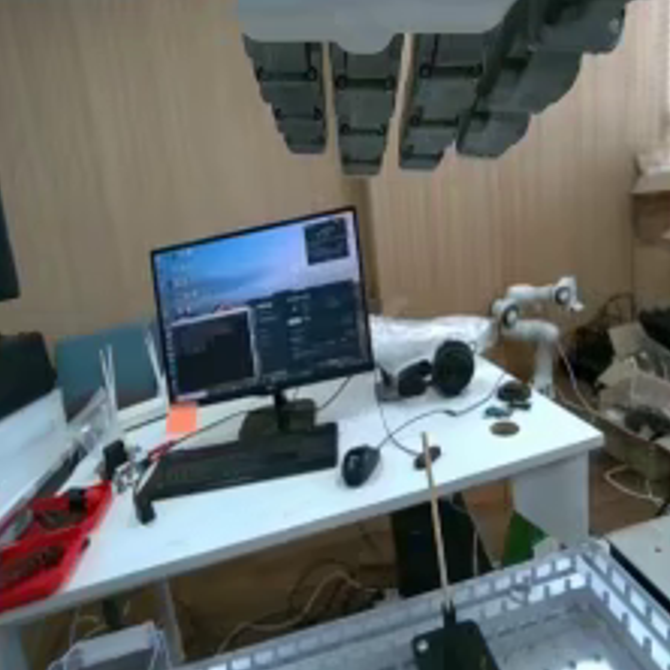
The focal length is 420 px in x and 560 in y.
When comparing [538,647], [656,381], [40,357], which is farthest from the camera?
[656,381]

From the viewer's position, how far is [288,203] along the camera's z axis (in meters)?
2.707

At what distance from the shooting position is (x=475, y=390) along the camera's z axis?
41.49 inches

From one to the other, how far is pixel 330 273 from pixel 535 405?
537 millimetres

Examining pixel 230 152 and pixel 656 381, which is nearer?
pixel 656 381

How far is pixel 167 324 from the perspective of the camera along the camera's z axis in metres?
1.061

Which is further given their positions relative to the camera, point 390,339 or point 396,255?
point 396,255

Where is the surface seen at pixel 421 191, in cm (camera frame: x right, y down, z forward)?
(52.7, -66.2, 252.4)

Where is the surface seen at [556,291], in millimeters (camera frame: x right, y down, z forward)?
(1381, -206, 2545)

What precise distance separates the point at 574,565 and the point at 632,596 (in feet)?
0.179

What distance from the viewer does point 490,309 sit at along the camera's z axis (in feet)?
8.922

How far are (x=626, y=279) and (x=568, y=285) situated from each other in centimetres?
71.5

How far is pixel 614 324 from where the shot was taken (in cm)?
289.9

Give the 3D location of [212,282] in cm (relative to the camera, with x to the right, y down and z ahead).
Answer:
(-31.1, -10.2, 105.7)

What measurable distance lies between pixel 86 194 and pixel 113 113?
0.416 meters

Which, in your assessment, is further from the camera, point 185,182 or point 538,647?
point 185,182

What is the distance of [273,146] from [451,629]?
257.4cm

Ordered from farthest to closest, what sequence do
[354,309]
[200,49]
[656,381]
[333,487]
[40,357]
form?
[200,49] → [656,381] → [40,357] → [354,309] → [333,487]

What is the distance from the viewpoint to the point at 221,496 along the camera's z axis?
845 mm

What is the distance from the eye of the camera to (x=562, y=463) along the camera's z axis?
0.802 m

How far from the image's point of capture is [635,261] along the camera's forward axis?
2893 mm

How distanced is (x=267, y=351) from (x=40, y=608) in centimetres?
57.5

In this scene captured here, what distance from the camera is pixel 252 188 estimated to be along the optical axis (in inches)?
105.14
